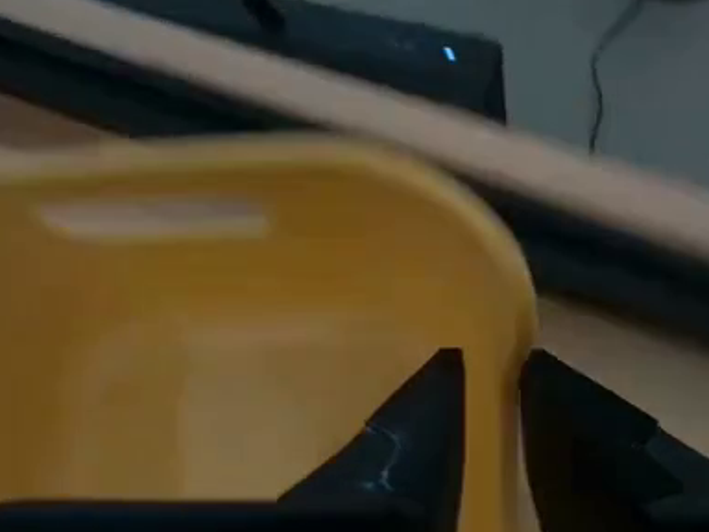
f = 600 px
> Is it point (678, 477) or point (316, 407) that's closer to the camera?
point (678, 477)
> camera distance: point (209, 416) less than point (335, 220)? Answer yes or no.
no
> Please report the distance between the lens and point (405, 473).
roughly 0.061 meters
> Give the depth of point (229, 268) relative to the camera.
roughly 0.159 meters
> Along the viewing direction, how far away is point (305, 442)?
roughly 0.162 meters
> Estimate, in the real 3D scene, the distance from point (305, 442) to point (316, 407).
roughly 0.010 meters
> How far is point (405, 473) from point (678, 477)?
roughly 0.028 meters
